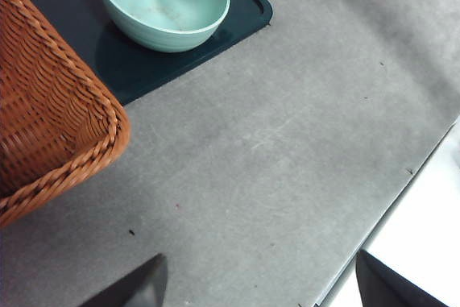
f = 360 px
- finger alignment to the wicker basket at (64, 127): Left: 16.1 centimeters and up: 0.3 centimeters
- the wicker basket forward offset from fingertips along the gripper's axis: 18.5 centimeters
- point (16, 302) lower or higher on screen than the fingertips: Lower
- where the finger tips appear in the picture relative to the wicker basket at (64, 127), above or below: Below
